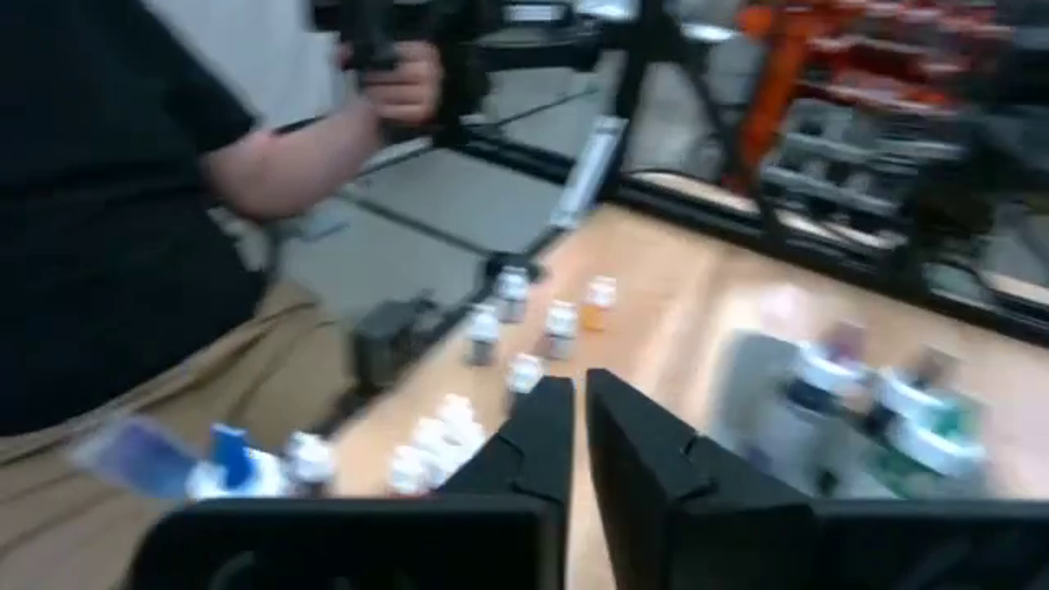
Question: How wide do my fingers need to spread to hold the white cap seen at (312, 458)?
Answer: 2.2cm

